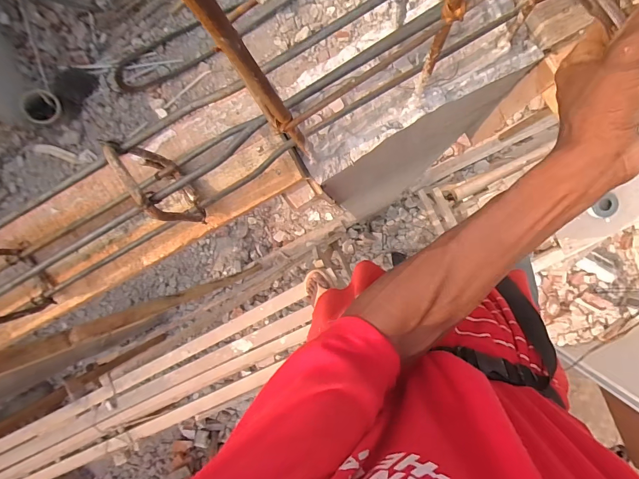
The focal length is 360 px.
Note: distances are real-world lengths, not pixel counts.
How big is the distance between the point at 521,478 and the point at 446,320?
0.380 feet

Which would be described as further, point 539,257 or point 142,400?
point 142,400

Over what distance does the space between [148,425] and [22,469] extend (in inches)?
28.38

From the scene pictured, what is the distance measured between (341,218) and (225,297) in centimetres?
101.8

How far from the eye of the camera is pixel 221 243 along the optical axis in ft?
9.238

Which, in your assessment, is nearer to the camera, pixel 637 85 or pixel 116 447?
pixel 637 85

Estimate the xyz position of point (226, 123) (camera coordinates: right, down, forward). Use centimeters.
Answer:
(-9.7, -12.1, 37.3)

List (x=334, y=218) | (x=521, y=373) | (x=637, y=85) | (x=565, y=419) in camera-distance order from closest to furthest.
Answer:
(x=637, y=85) < (x=565, y=419) < (x=521, y=373) < (x=334, y=218)

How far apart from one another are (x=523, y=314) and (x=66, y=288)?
52.8 centimetres

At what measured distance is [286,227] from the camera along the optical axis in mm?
2807

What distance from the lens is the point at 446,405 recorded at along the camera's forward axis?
0.285 m

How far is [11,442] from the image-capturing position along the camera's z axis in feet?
5.238

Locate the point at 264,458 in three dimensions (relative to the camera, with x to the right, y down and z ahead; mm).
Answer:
(-32, 125, 208)

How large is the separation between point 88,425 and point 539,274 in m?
2.619

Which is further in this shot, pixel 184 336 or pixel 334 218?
pixel 334 218

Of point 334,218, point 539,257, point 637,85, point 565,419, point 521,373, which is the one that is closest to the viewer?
point 637,85

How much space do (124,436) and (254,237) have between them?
1670 mm

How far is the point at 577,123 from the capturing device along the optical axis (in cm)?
24.5

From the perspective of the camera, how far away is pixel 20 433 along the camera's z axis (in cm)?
157.9

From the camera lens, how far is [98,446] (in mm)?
1487

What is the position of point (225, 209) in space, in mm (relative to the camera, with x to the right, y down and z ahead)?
(-101, -32, 385)

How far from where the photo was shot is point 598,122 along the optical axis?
235 millimetres

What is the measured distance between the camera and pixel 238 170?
0.374 metres
